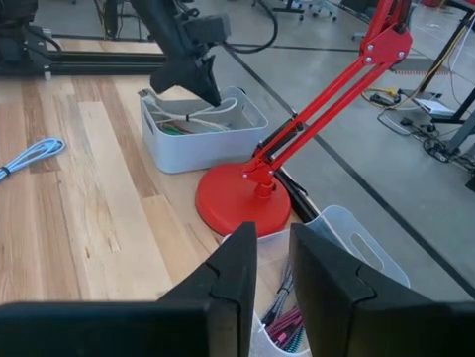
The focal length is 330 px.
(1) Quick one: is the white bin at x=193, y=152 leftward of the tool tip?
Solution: yep
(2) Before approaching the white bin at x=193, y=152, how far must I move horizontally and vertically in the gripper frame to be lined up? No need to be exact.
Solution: It's 3 inches left and 3 inches down.
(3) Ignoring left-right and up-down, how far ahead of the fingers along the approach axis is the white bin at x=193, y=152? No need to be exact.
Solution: Around 16 inches forward.
